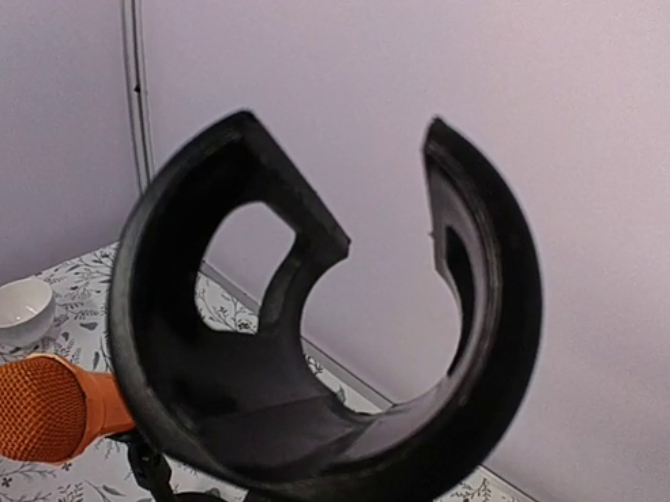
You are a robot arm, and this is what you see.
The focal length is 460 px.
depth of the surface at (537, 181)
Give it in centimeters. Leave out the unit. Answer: 32.4
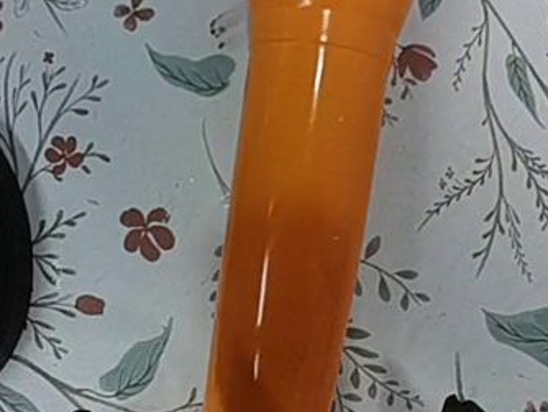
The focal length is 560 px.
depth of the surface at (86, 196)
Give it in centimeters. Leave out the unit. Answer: 16.3
